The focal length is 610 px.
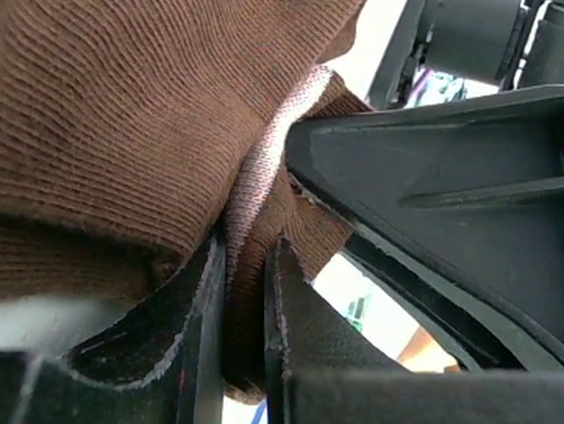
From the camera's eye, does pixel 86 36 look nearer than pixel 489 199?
Yes

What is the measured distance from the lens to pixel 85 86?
91 mm

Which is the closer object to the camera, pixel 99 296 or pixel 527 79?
pixel 99 296

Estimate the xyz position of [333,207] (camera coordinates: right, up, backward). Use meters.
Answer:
(0.013, 0.001, -0.151)

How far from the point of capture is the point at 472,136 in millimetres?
156

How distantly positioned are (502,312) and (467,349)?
3.1cm

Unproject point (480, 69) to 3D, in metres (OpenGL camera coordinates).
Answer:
(0.132, 0.095, -0.404)

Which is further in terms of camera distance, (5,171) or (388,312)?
(388,312)

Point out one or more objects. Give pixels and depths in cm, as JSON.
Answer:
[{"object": "dark brown sock", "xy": [55, 28], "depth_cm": 8.3}]

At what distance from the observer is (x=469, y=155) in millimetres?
155

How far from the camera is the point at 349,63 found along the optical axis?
285mm

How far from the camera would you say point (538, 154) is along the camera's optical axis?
0.514 ft

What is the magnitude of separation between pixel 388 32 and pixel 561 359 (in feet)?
0.851

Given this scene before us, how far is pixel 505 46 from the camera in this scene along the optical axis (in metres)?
0.388

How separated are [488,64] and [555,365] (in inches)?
11.84

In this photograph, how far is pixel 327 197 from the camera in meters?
0.150

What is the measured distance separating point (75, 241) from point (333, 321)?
48 mm

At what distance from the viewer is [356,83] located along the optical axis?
31.8 centimetres
